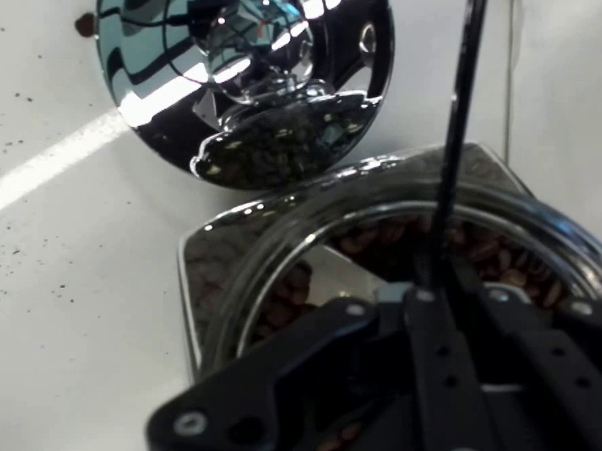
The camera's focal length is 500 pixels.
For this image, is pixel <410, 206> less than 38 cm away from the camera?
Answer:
yes
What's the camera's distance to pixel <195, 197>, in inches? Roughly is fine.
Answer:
Depth: 10 in.
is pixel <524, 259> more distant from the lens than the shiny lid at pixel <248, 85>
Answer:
no
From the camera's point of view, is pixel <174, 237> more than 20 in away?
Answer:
no
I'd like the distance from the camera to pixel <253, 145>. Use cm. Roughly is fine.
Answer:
About 23 cm.
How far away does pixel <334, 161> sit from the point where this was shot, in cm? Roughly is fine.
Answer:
About 24 cm.
